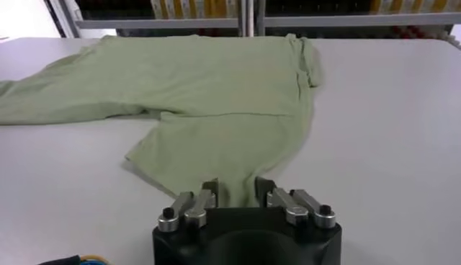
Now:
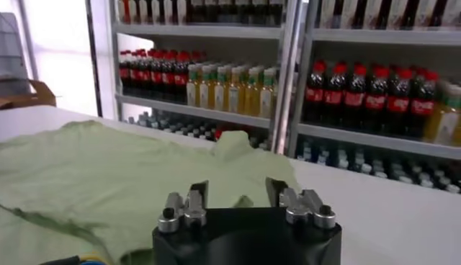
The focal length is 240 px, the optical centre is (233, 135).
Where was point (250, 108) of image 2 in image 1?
[216, 9]
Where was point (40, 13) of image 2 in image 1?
out of view
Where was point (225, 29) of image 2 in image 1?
out of view
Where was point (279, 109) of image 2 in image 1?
[244, 6]
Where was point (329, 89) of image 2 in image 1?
out of view
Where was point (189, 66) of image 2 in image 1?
out of view
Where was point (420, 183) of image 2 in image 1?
hidden
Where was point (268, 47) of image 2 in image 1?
out of view
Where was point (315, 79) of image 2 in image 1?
out of view
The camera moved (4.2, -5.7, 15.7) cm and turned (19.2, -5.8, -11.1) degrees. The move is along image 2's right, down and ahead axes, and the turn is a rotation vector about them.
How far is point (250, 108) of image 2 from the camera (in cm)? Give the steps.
Same point in image 1: (216, 9)
Lens distortion: small
Without the rotation = (216, 9) rotated by (-19.2, 5.8, 11.1) degrees = (256, 100)
Disparity in y = 100 - 108 = -8 px, too small to triangulate
Depth: about 102.7 cm
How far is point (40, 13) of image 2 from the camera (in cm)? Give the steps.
Same point in image 1: out of view, so can't triangulate
Depth: about 224.1 cm
